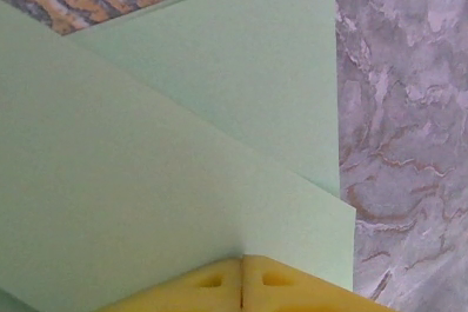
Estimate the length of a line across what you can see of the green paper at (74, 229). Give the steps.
Real size ≈ 3.3 cm
Opposite edges: (30, 304), (156, 92)
Size in pixels = √((156 - 30)² + (304 - 92)²) = 247 px
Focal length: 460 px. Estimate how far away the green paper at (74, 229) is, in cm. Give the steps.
Distance = focal length × real size / size in pixels = 460 × 3.3 / 247 = 6.1 cm
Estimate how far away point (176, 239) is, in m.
0.08
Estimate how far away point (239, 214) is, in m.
0.09
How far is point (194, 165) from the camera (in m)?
0.07
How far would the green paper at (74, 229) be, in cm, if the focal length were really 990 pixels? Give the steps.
Distance = focal length × real size / size in pixels = 990 × 3.3 / 247 = 13.2 cm
